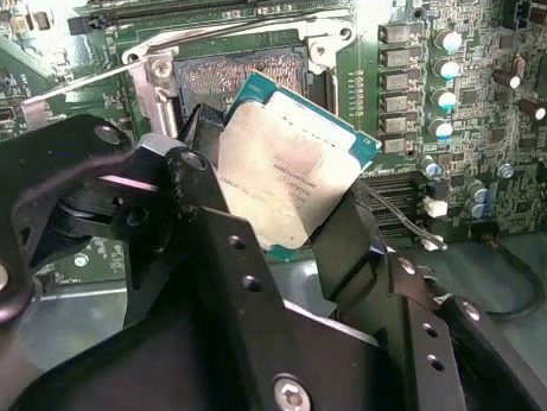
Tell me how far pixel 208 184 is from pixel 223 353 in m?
0.05

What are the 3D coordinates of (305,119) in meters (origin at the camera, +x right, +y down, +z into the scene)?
(0.009, -0.025, 0.138)

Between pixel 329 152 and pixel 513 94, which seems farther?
pixel 513 94

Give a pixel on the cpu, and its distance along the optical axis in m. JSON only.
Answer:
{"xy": [282, 177], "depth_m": 0.146}

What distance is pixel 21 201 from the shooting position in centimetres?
7.6

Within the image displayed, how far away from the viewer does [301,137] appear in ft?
0.46

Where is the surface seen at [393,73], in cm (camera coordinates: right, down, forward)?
(5.4, -6.0, 21.4)

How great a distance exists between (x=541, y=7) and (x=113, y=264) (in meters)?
0.24

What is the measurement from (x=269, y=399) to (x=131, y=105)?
0.18 meters

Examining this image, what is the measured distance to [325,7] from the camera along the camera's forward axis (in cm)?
20.1

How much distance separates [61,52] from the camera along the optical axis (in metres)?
0.20

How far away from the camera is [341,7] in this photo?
7.94 inches

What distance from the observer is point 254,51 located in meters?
0.21

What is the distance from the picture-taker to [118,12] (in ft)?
0.63

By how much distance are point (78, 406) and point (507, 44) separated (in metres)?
0.23

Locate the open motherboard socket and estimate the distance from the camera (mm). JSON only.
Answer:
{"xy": [228, 73], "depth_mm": 209}

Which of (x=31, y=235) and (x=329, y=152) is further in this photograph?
(x=329, y=152)

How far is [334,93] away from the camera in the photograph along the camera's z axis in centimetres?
21.4

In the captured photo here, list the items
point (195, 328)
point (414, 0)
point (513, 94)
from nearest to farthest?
point (195, 328) → point (414, 0) → point (513, 94)
